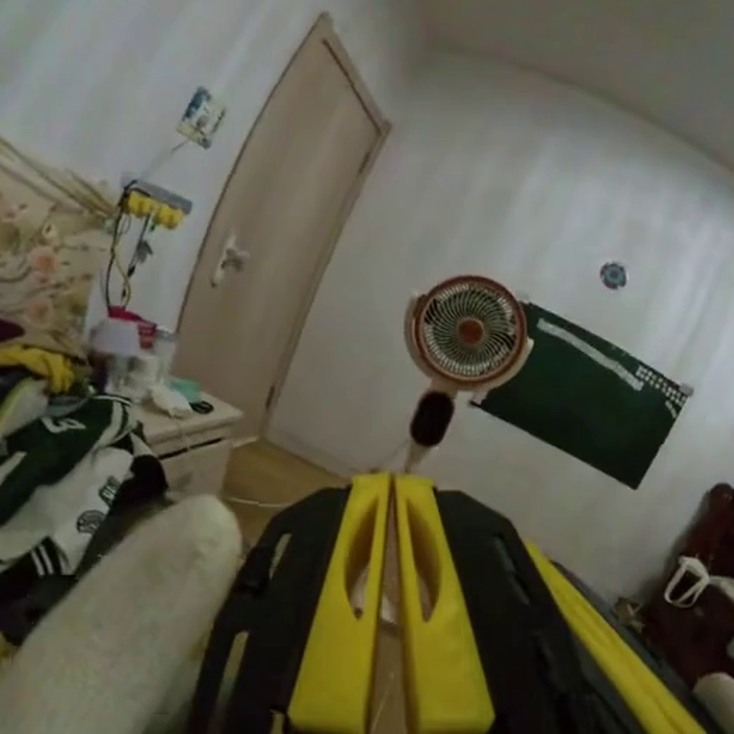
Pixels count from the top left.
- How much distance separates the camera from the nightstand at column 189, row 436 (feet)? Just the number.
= 5.5
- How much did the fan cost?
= Can't tell from the photo.
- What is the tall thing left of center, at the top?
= A closed door.
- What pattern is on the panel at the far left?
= It has a floral pattern with pinkish flowers on a beige background.
